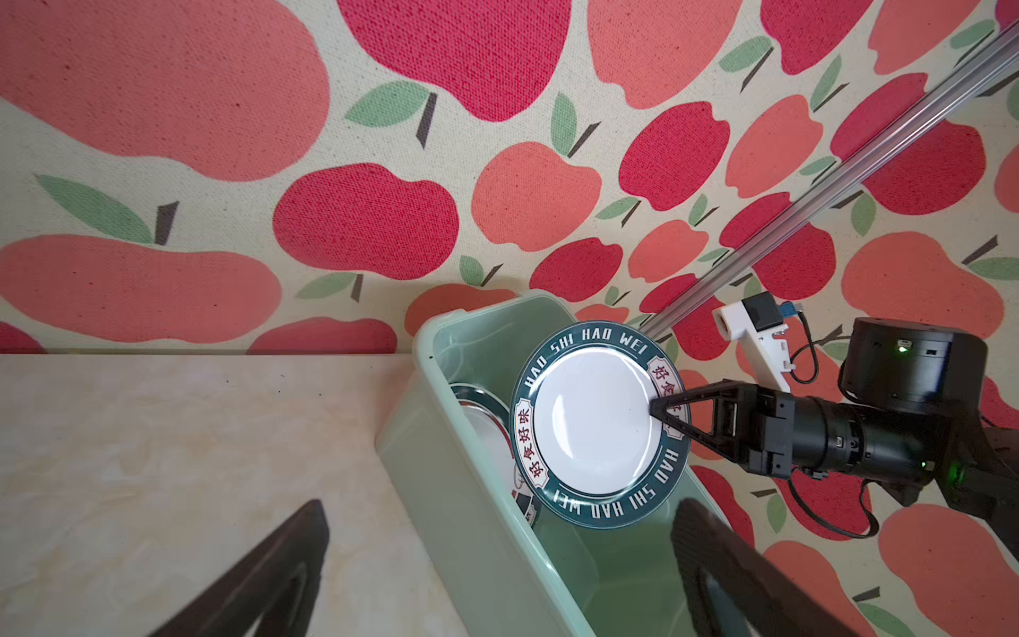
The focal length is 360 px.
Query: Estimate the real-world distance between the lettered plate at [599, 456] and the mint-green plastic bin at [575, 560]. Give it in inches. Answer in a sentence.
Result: Between the lettered plate at [599, 456] and the mint-green plastic bin at [575, 560], the distance is 9.2 inches.
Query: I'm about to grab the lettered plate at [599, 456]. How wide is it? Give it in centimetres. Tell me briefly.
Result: The lettered plate at [599, 456] is approximately 14.7 centimetres in width.
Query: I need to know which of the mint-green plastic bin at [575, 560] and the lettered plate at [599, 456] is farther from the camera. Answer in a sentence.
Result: In this photo, of the mint-green plastic bin at [575, 560] and the lettered plate at [599, 456], the more distant one is the mint-green plastic bin.
